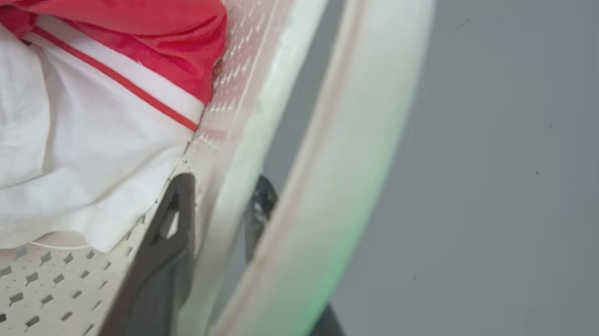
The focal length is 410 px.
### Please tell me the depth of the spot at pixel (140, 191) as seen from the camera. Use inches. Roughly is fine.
The z-distance from the camera to the spot at pixel (140, 191) is 8 in.

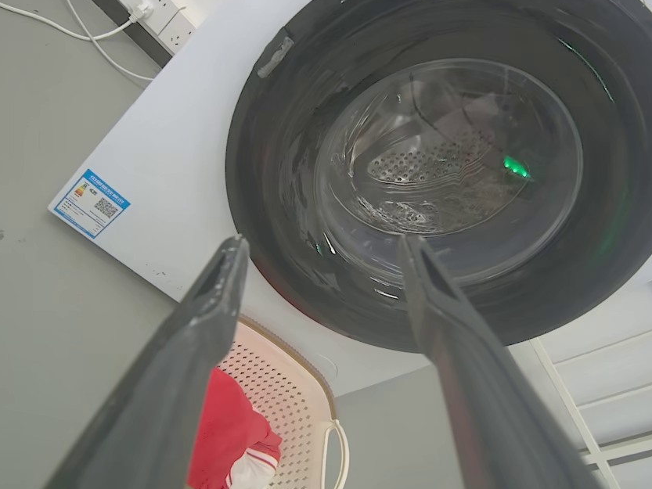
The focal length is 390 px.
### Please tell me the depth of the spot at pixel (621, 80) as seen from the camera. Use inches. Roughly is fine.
The z-distance from the camera to the spot at pixel (621, 80) is 13 in.

